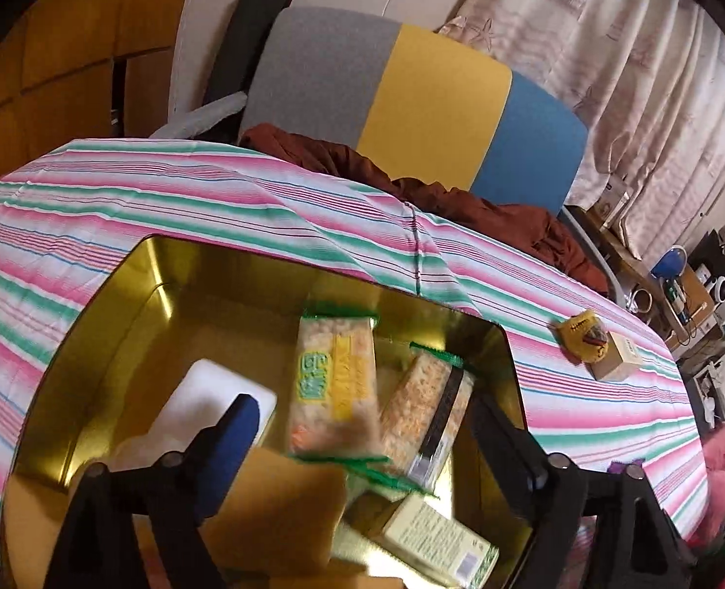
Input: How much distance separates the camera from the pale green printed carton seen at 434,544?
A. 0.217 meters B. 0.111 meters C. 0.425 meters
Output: B
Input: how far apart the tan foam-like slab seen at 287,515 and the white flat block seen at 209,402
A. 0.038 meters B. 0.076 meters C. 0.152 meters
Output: B
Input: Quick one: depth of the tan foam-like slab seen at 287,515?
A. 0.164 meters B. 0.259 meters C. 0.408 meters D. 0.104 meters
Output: D
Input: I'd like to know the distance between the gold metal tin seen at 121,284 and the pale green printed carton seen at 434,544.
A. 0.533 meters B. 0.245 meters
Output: B
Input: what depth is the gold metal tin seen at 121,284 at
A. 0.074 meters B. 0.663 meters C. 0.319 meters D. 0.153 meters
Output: D
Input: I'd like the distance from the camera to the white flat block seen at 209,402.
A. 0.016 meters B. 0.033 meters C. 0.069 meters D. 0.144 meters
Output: D
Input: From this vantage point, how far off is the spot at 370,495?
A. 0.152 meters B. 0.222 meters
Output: A
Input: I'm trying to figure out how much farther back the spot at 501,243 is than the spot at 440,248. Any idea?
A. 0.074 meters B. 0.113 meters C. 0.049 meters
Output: A
